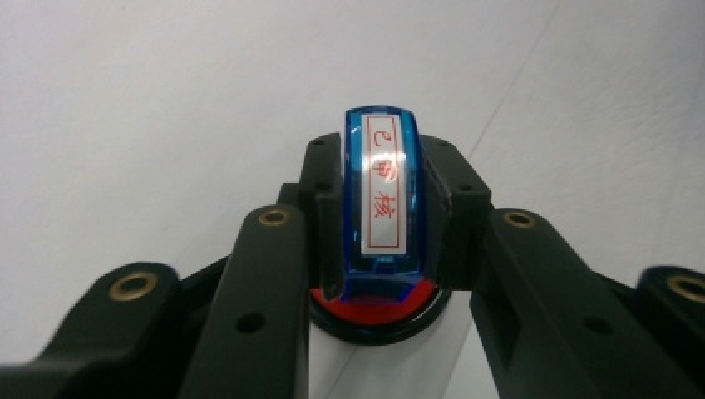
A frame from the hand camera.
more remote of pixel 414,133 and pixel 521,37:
Pixel 521,37
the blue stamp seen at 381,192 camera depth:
9.7 cm
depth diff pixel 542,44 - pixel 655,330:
16.0 cm
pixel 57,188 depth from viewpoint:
16.1 cm
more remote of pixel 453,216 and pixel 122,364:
Pixel 453,216
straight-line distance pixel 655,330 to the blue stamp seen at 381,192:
6.2 cm
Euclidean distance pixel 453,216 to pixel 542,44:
19.4 cm
